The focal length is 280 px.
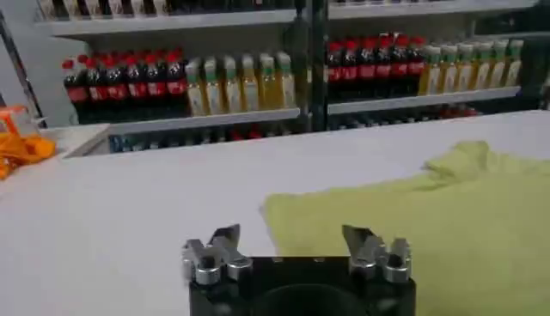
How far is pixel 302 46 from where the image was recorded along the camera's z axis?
1.011 m

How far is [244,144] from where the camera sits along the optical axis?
24.26 inches

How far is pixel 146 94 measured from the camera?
1050 mm

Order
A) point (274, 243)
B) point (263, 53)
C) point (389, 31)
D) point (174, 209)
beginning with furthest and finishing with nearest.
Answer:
point (389, 31) > point (263, 53) > point (174, 209) > point (274, 243)

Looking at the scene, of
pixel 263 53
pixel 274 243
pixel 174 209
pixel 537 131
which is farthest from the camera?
pixel 263 53

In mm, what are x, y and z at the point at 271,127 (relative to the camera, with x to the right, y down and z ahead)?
(-22, -158, 1320)

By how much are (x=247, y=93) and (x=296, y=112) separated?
0.676ft

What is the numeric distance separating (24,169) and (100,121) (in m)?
0.554

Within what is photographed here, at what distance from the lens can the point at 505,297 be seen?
244 millimetres

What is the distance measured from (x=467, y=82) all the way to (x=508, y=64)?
189 millimetres

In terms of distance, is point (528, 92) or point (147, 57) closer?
point (147, 57)

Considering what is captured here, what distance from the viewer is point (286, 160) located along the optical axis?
0.535 m

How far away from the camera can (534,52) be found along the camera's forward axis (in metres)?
1.169

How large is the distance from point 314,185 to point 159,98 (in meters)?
0.845

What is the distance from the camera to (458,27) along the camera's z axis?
1448 millimetres

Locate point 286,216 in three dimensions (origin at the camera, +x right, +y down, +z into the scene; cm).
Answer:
(1.4, 7.3, 37.4)

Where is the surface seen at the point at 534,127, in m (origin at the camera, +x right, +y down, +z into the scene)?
(0.573, -0.075, 0.623)

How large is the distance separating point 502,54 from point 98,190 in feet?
4.975

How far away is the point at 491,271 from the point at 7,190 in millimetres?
704

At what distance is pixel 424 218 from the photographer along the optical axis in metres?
0.355

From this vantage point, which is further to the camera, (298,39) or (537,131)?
(298,39)

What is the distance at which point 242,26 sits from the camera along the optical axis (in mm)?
1265
